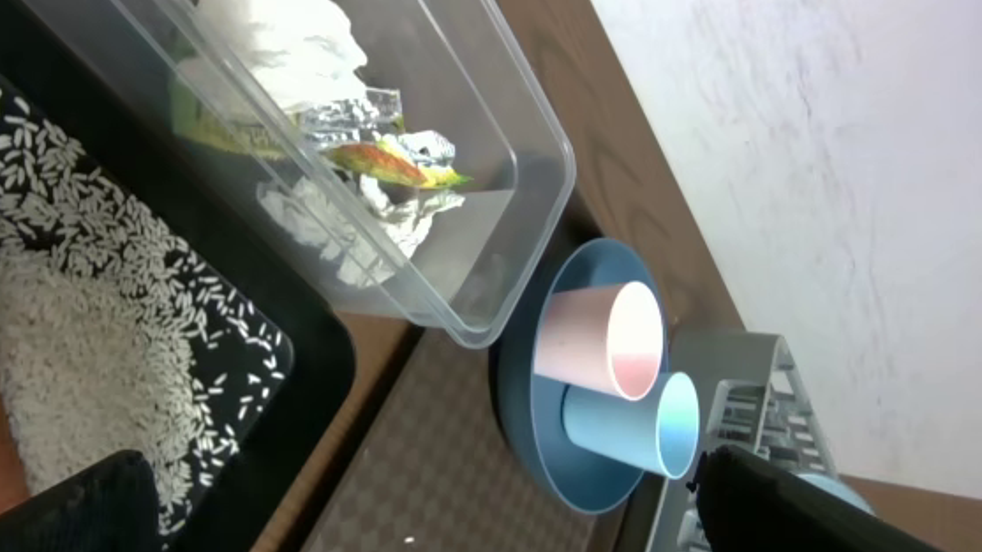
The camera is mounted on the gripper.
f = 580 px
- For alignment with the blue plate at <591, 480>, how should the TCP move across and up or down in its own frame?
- 13.2 cm to the right / 26.6 cm down.
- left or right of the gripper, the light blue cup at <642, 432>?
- Right.
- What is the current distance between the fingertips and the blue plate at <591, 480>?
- 39.3 cm.
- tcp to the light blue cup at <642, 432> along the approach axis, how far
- 23.8 cm.
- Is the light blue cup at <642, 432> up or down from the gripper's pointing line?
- Down.
